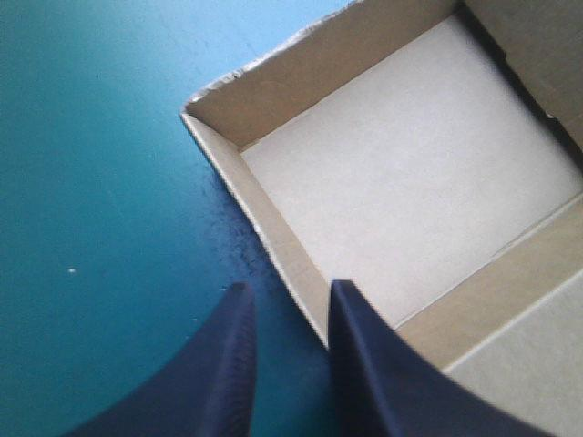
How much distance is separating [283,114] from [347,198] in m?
0.077

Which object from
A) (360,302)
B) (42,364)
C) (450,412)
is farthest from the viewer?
(42,364)

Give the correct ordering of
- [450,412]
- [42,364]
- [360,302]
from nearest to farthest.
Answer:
[450,412]
[360,302]
[42,364]

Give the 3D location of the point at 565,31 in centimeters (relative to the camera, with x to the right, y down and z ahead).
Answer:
(16.5, -9.8, 27.1)

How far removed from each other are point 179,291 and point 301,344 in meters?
0.095

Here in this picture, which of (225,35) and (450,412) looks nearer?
(450,412)

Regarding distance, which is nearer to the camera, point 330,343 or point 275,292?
point 330,343

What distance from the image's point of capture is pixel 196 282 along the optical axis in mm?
325

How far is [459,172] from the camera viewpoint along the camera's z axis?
0.335 m

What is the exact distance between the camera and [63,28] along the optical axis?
0.348 m

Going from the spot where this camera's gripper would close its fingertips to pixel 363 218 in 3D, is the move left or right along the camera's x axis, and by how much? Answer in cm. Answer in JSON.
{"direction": "right", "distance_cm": 5.4}

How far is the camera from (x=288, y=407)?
0.315m

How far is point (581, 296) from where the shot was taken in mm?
212

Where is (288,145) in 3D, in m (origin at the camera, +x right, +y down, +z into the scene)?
(0.000, -0.038, 0.338)

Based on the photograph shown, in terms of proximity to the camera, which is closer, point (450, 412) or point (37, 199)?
point (450, 412)

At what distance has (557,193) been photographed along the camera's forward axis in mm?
333

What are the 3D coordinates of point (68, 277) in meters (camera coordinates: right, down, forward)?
(-0.156, 0.058, 0.325)

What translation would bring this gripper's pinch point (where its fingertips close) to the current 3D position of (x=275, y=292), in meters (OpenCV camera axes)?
(-0.010, 0.039, 0.205)

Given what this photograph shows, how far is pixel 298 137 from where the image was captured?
0.338 m

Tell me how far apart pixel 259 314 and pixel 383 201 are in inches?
4.81

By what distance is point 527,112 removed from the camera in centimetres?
33.9

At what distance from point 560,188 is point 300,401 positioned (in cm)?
24.3

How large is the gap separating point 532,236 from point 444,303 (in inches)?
3.35

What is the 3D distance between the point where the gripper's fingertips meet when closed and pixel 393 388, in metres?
0.052

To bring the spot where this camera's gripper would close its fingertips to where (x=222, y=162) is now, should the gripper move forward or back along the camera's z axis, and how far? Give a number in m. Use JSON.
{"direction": "forward", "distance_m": 0.122}

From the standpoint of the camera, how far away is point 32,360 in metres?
0.317

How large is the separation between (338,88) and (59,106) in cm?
21.0
